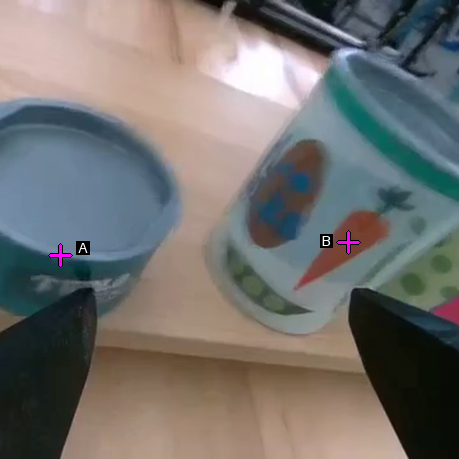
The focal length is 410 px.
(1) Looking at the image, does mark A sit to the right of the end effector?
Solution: no
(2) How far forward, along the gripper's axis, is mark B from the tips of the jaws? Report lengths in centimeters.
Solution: 1.7
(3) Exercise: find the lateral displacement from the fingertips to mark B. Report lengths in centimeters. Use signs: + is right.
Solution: 3.5
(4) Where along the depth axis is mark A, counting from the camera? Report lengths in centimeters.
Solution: 9.8
